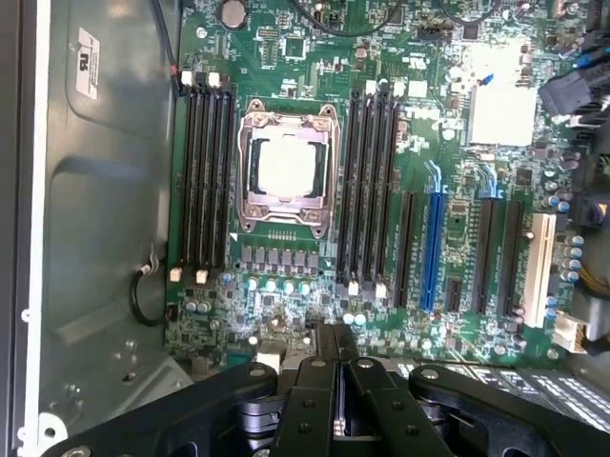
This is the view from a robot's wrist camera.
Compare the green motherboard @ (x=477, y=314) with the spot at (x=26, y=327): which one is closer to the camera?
the spot at (x=26, y=327)
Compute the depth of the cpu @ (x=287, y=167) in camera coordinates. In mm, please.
285 mm
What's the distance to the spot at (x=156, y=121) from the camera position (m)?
0.27 m
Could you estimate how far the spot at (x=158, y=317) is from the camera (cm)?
29 cm
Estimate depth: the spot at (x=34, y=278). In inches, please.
6 in
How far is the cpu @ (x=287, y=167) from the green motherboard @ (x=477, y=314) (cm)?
19 cm
